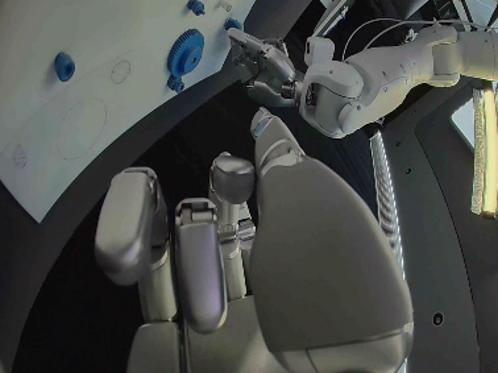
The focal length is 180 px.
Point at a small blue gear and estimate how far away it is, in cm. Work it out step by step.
Location: (186, 54)
Endpoints: (171, 76), (200, 33)
Apparent size = sqrt((200 - 171)**2 + (76 - 33)**2) = 52 px
True size ~ 6.0 cm
Distance = focal length * true size / apparent size = 180 * 6.0 / 52 = 20.8 cm
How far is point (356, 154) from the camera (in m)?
1.995
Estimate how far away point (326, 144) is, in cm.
155.4
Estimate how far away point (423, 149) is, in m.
1.660
